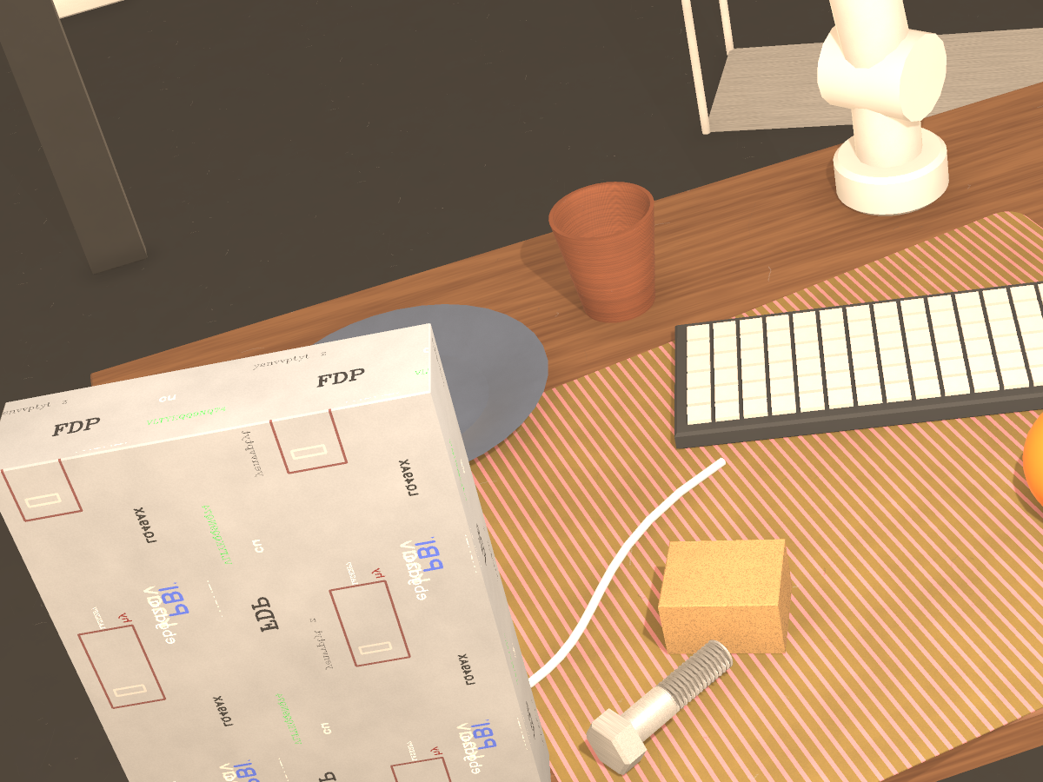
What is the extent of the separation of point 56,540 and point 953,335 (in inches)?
25.83

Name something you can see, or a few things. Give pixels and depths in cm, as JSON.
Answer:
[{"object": "box", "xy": [726, 596], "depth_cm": 107.7}, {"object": "bolt", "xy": [654, 708], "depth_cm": 104.1}]

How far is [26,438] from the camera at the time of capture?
2.859 feet

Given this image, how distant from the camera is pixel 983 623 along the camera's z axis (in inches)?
42.36

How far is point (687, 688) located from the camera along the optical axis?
3.456 feet

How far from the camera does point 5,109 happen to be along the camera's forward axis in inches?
135.85

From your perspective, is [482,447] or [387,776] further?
[482,447]

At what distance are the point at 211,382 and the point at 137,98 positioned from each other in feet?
8.570

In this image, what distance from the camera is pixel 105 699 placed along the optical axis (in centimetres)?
94.3

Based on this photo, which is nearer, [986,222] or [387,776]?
[387,776]

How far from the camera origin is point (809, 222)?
1452 millimetres

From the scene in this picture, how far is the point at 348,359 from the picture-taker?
871 millimetres

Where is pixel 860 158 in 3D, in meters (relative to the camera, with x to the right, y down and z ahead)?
(0.263, -0.180, 1.441)

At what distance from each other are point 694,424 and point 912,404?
0.475 ft

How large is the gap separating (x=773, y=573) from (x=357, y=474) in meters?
0.322

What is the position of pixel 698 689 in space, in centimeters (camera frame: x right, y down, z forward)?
(10.1, 17.0, 105.7)

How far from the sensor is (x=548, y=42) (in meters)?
3.230
